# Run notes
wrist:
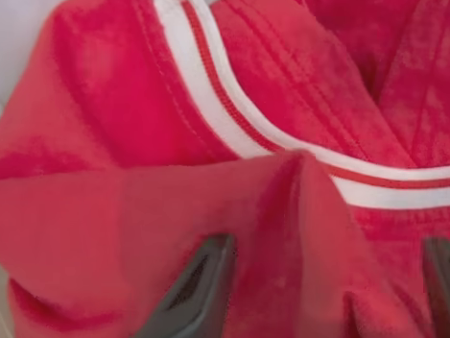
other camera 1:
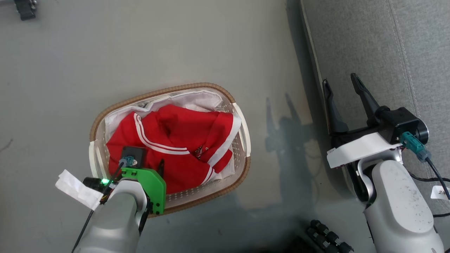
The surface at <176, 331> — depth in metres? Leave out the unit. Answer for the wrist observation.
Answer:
0.081
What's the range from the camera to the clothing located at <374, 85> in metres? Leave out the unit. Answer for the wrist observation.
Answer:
0.162
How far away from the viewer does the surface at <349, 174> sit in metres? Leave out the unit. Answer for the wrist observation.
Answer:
0.148
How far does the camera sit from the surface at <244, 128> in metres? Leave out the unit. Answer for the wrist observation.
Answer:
0.137
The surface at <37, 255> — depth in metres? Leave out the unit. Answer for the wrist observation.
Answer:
0.122
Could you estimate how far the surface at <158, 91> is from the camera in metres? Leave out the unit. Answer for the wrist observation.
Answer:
0.141
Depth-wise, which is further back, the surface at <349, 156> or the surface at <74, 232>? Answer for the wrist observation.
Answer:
surface at <349, 156>
